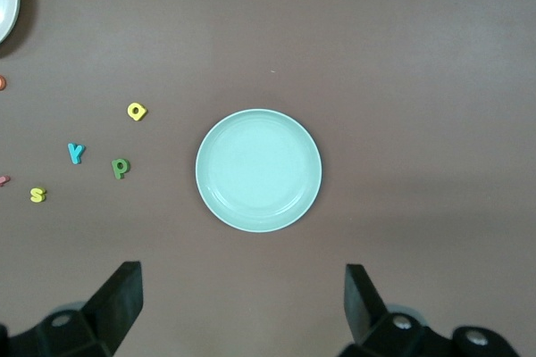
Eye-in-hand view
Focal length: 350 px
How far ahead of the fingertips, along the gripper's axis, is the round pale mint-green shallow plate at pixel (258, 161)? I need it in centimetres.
40.0 centimeters
